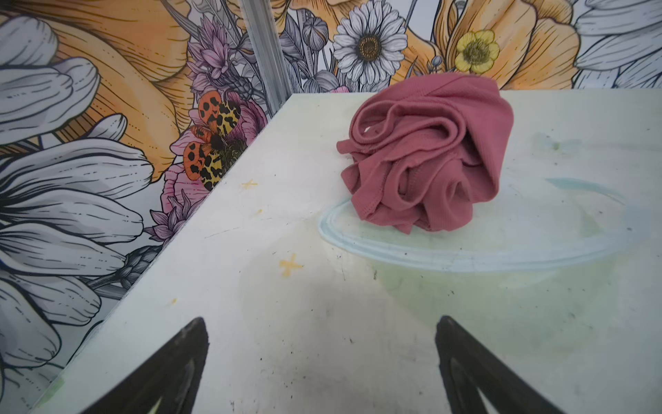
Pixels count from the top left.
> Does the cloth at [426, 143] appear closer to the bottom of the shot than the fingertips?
No.
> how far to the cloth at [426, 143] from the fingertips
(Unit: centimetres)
Estimated at 14.6 centimetres.
